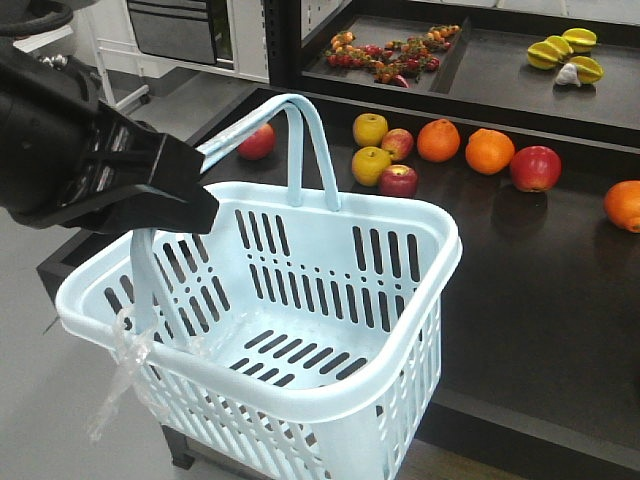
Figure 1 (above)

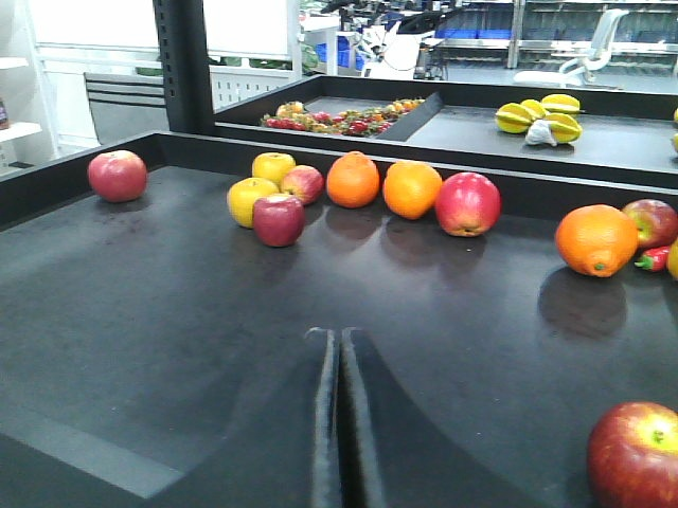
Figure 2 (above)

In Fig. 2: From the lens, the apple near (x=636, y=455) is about 340 mm away.
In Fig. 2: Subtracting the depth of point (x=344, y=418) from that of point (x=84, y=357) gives 449 mm.
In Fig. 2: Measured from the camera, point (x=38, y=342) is 571 mm away.
